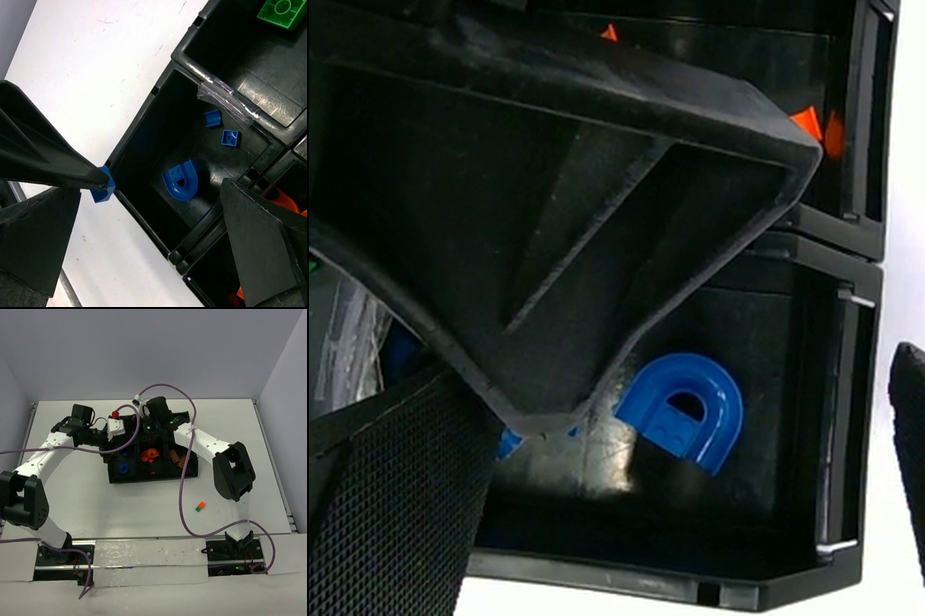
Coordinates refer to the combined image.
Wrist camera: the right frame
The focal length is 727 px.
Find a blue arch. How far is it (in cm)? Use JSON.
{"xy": [681, 413], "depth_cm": 28.6}
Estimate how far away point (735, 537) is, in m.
0.28
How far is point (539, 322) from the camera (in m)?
0.11
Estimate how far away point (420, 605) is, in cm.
10.9
